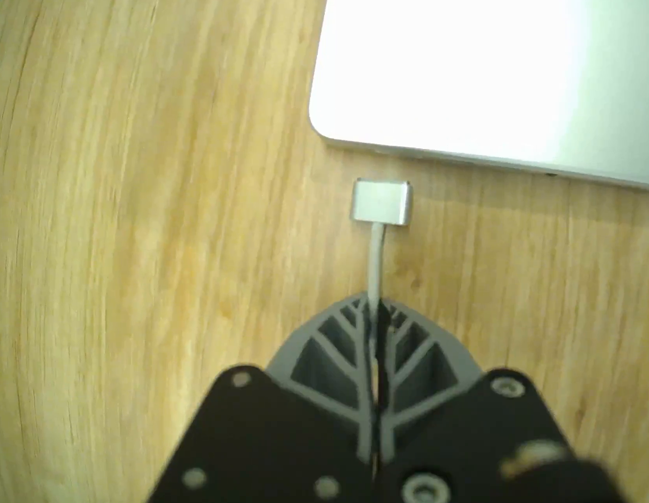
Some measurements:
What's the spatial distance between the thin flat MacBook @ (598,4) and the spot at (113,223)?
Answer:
I'd say 0.176 metres.
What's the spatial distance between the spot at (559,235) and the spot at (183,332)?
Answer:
I'd say 0.129 metres.
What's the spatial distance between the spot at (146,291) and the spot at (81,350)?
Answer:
I'd say 0.038 metres.
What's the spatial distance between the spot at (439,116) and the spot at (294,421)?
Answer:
I'd say 0.083 metres.
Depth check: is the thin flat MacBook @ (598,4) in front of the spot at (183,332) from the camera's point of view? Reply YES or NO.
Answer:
YES.
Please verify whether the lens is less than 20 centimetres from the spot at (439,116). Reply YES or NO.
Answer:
YES.
